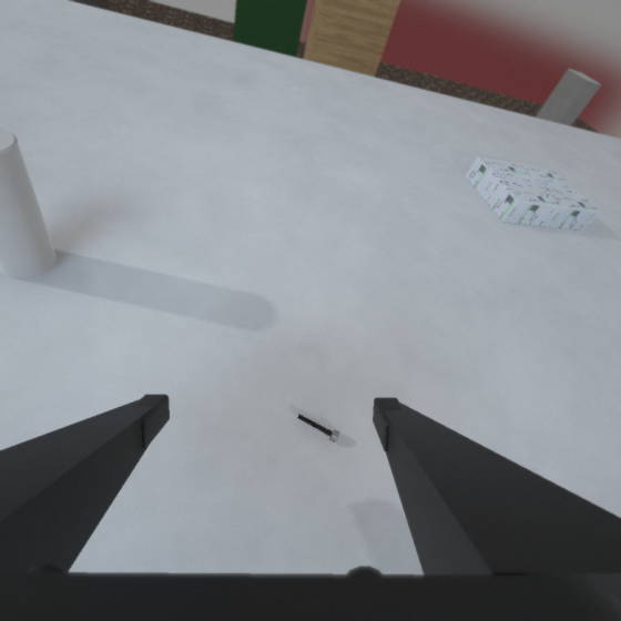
Q: Checking: how far is the bolt at 322,428 from my camera right now? Answer in a sentence.
A: The depth at the bolt at 322,428 is 17.7 centimetres.
Q: The surface at 315,195 closer than the cylinder at 20,216? (Y/N)
A: N.
Q: Estimate depth: the surface at 562,236. Answer in a sentence.
A: The surface at 562,236 lies at roughly 38.9 centimetres from the camera.
Q: If I'm looking through this camera, how far away is the surface at 48,8? Answer in a sentence.
A: The camera's distance to the surface at 48,8 comes out to 44.2 centimetres.
Q: In this picture, how far from the camera is the surface at 370,42? Answer in a sentence.
A: The image puts the surface at 370,42 at a depth of 148.0 centimetres.
Q: how far past the surface at 42,266 is the surface at 1,74, depth-wise
Answer in a sentence.
A: The front-to-back separation from the surface at 42,266 back to the surface at 1,74 is 12.4 centimetres.
